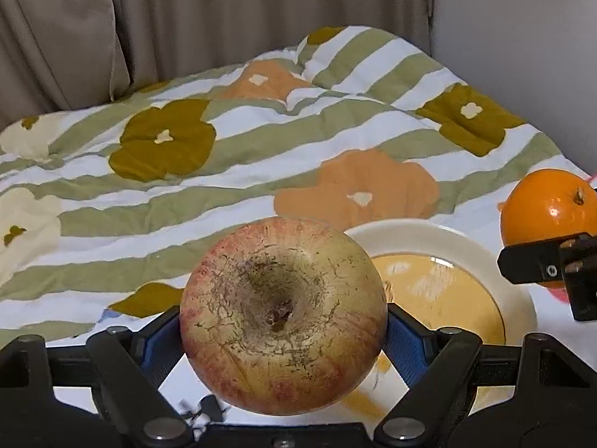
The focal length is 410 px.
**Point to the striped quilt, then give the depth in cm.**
x=159, y=190, 79cm

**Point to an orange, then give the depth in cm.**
x=553, y=213, 15cm

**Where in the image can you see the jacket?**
Not in frame

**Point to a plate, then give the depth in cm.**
x=521, y=317, 27cm

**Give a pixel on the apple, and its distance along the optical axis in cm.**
x=284, y=316, 12cm

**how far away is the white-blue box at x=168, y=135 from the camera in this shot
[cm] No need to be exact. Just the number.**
Not in the image

